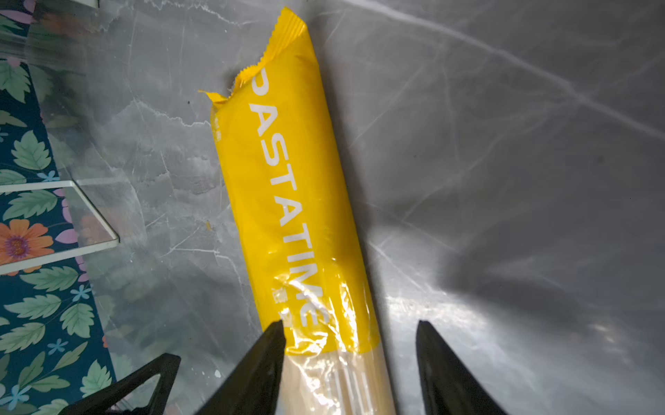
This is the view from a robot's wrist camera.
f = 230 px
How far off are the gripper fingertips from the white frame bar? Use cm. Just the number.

42.0

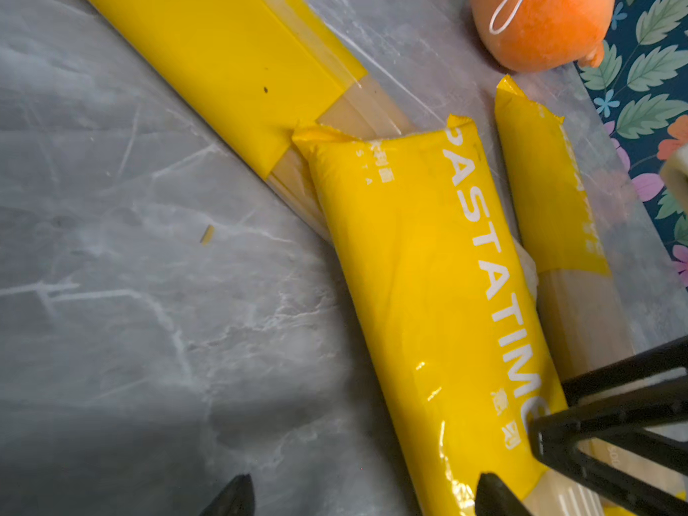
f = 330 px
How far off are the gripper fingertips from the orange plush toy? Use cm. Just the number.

32.7

